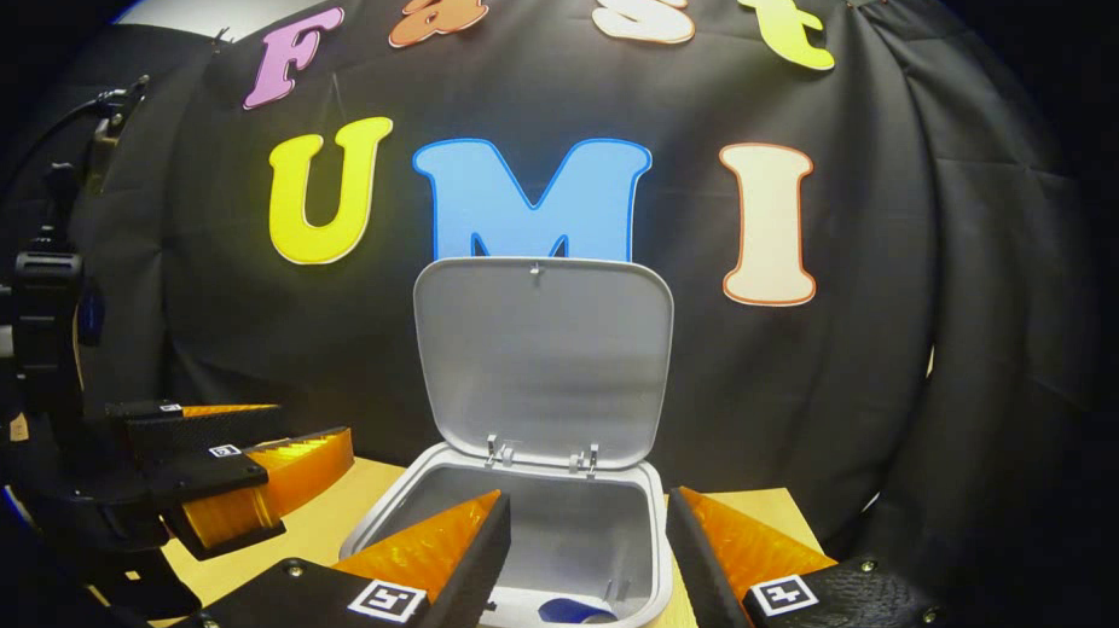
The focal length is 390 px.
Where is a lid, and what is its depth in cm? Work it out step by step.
Location: (541, 329)
Edge pixels: (421, 352), (667, 369)
Span in the image = √((667 - 421)² + (369 - 352)²) = 247 px
Actual span ≈ 18.2 cm
Depth = focal length · actual span / span in the image = 390 · 18.2 / 247 = 28.7 cm
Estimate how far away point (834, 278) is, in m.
0.538
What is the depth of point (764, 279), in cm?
54.4
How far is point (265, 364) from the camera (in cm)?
57.4
